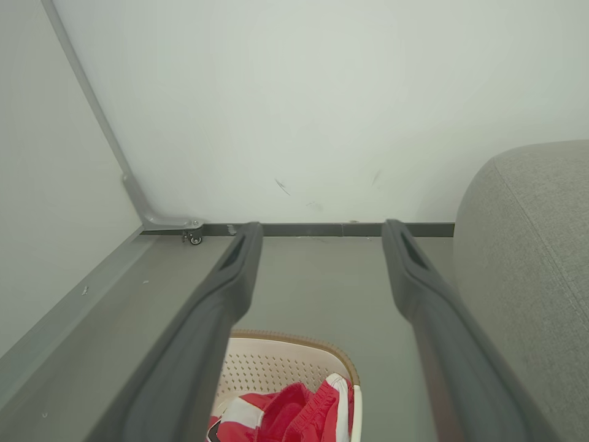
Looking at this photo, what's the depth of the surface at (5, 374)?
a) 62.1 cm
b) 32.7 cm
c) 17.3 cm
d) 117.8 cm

a)

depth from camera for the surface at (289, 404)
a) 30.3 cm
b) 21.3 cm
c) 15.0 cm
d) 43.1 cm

d)

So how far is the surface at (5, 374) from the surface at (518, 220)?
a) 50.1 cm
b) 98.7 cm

b)

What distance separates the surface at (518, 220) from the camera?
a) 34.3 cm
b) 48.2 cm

a)

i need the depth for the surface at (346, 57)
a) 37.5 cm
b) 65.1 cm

b)

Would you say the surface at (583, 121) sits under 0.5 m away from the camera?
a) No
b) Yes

a)

